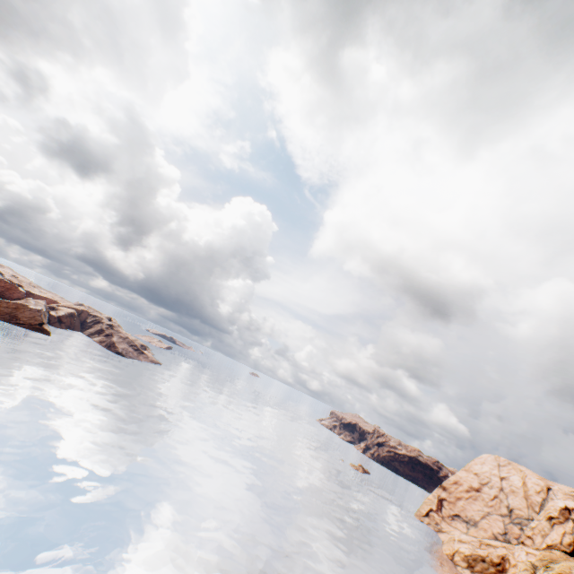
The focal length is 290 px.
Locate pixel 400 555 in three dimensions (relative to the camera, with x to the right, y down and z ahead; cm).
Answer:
(2334, 5525, 5903)

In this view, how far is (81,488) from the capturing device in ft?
120

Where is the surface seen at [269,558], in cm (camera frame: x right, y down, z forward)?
(-244, 3781, 4000)

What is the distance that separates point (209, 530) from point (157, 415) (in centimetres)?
4050

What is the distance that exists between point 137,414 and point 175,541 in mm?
39761

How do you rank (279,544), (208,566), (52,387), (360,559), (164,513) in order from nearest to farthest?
(208,566)
(164,513)
(279,544)
(360,559)
(52,387)

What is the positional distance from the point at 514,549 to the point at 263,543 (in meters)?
63.3

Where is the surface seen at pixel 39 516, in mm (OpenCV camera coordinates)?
(-25949, 24065, 30141)

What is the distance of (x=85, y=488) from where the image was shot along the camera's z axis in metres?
37.1

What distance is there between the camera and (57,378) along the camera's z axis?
68.2 metres

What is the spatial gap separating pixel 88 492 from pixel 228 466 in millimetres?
32162

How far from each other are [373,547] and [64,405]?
67.2 m

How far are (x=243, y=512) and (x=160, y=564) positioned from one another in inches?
784

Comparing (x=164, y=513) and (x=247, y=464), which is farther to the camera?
(x=247, y=464)

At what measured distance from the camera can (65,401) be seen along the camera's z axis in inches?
2296

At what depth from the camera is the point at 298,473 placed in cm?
7981

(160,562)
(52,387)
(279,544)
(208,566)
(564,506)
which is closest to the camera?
(160,562)

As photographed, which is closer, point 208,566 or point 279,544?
point 208,566

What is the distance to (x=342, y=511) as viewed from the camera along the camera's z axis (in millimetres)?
67500

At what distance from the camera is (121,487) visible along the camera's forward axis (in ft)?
133

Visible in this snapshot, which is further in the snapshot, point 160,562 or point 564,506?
point 564,506

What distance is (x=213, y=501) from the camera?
47.2 m

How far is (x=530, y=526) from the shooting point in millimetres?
71125
